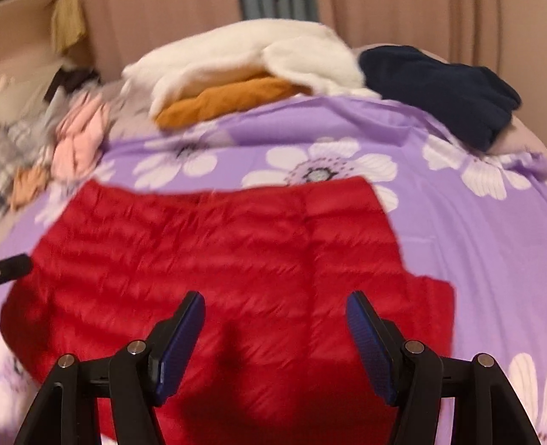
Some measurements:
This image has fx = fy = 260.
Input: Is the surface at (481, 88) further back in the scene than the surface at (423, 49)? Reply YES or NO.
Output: NO
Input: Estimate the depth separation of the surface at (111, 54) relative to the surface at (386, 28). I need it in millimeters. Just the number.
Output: 210
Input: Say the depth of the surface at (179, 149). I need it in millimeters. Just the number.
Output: 544
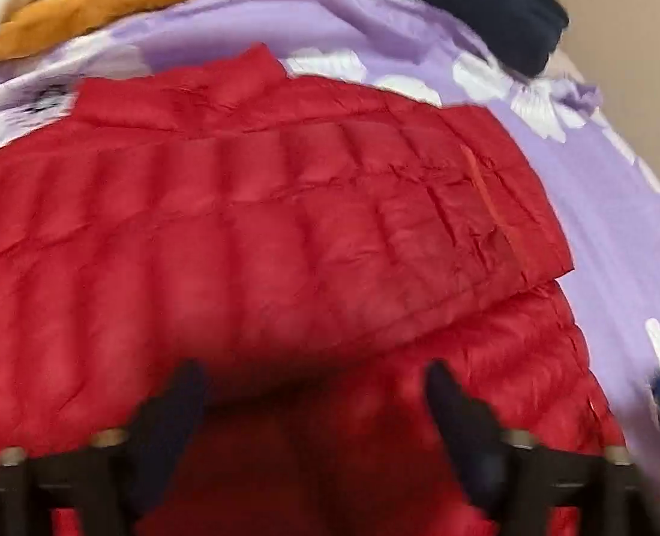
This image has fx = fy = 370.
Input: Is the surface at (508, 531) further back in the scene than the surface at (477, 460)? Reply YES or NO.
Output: NO
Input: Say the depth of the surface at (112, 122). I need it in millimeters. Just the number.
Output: 245
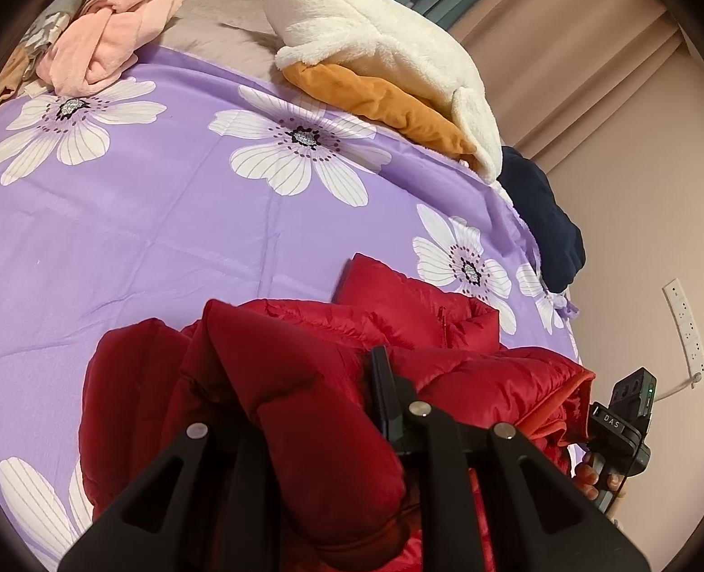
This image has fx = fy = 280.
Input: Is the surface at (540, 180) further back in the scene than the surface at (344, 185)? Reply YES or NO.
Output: YES
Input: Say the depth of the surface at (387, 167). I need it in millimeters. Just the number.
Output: 370
